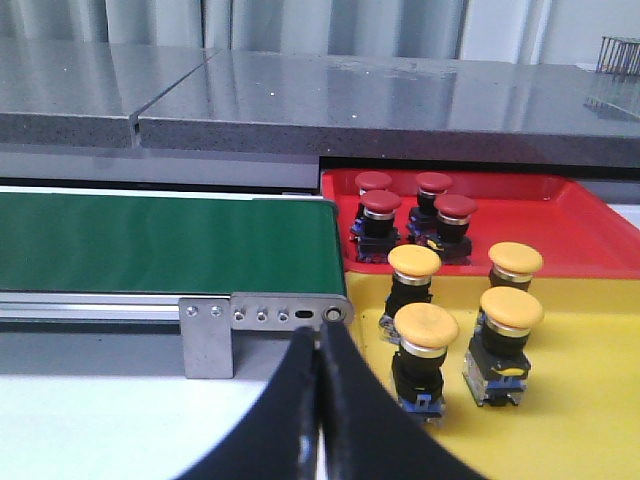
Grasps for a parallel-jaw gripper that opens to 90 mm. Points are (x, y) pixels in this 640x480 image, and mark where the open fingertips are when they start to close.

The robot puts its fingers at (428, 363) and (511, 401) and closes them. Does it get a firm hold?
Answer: No

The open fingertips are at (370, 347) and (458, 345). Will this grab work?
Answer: Yes

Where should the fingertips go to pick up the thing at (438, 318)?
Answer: [[372, 348], [469, 370]]

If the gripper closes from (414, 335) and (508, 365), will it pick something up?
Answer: No

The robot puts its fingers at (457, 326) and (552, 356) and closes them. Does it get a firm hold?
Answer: Yes

